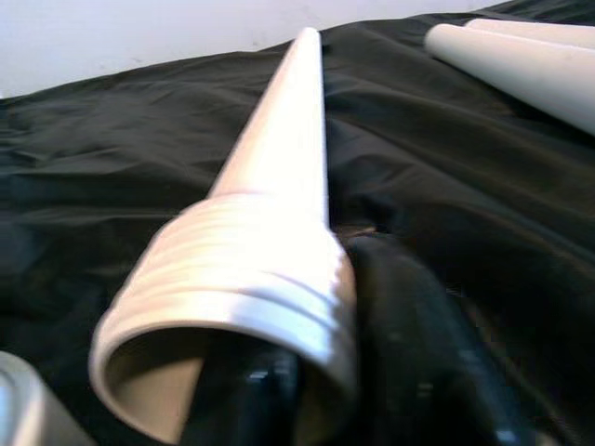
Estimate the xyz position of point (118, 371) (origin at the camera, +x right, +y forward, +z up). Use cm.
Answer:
(-3.2, 6.7, -2.7)

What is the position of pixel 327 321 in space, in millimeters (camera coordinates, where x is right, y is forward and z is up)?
(5, 60, -17)

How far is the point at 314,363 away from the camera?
0.058 meters

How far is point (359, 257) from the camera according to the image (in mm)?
74

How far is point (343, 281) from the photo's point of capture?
69 mm

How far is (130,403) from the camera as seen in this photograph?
69mm

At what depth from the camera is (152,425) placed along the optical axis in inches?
2.72

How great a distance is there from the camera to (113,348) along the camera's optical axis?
0.064m

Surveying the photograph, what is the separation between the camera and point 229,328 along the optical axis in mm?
55

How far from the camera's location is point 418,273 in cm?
6.7

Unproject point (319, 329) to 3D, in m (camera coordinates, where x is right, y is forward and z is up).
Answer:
(0.003, 0.059, -0.017)

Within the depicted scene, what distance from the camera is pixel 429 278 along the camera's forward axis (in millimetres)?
66
